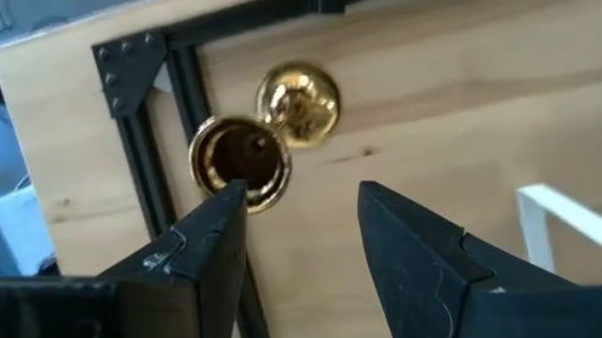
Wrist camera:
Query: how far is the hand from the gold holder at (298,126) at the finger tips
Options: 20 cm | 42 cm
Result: 20 cm
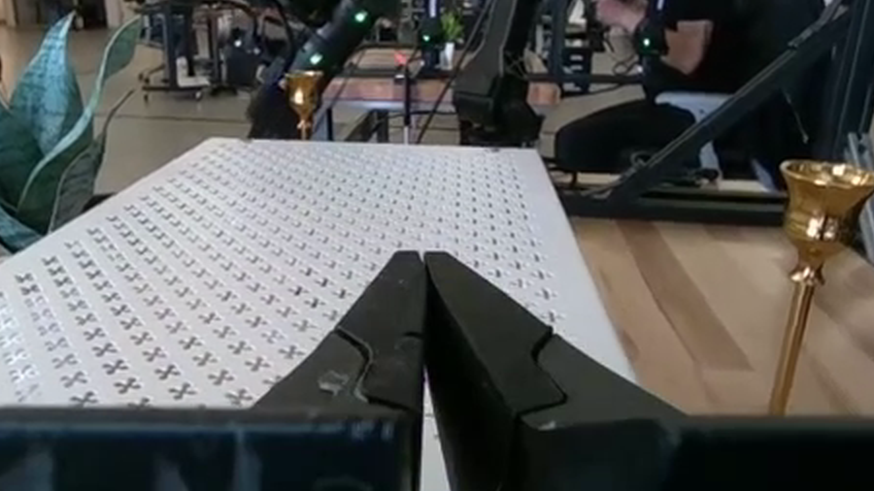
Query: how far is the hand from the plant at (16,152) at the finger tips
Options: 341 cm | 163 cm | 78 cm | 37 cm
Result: 37 cm
